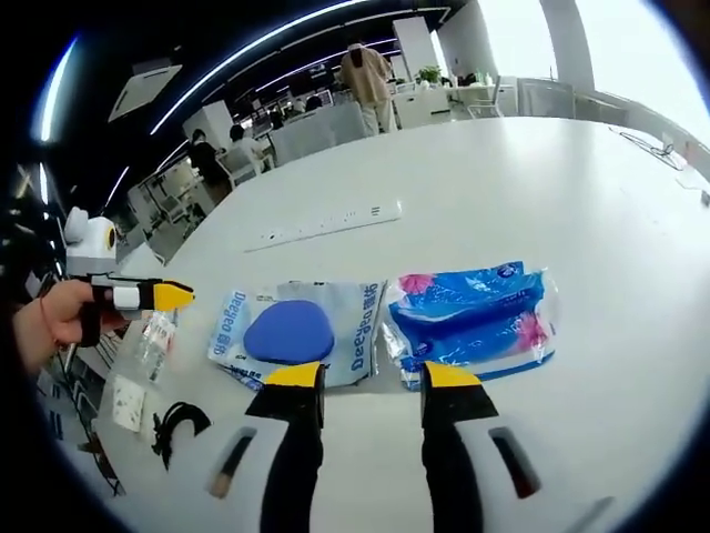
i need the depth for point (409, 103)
94 inches
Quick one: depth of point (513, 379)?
5 inches
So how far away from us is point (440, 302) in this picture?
7 inches
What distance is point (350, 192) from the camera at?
18 inches
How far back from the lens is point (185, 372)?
9 inches
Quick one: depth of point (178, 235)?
135 inches
